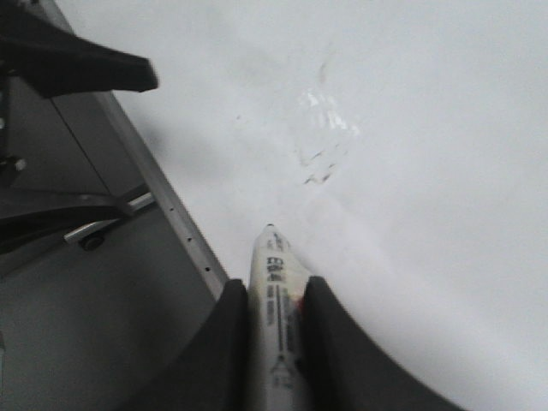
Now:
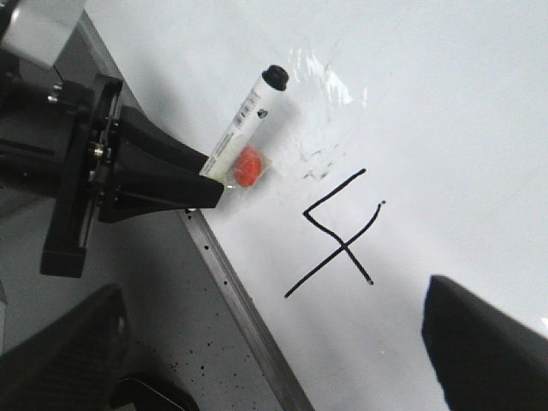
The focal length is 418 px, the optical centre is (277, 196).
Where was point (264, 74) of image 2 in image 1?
moved
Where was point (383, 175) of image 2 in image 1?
[388, 170]
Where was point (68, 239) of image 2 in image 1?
moved
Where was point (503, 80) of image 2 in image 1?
[504, 55]
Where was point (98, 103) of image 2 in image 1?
moved
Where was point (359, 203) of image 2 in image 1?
[365, 202]
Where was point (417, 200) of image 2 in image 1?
[427, 192]
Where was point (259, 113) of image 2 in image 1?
moved
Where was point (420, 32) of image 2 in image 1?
[413, 21]
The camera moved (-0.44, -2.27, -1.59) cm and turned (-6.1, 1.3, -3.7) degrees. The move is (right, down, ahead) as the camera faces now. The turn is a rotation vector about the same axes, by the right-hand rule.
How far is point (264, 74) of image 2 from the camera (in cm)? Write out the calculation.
Match in image 1: it moved, so can't triangulate
Estimated depth ≈ 23.6 cm
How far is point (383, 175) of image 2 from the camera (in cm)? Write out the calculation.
Match in image 1: (388, 170)
Lens distortion: small
With the camera's turn undone = (388, 170) rotated by (6.1, -1.3, 3.7) degrees = (382, 132)
Shift in y = 132 − 175 = -43 px
Pixels from centre = 132 − 196 = -64 px
Depth = (focal length × move down − pixels from centre × move ahead) / shift = (418 × (-2.27) − (-64) × (-1.59)) / (-43) = (-948.86 − 101.76) / (-43) = -1050.62 / (-43) = 24.4 cm
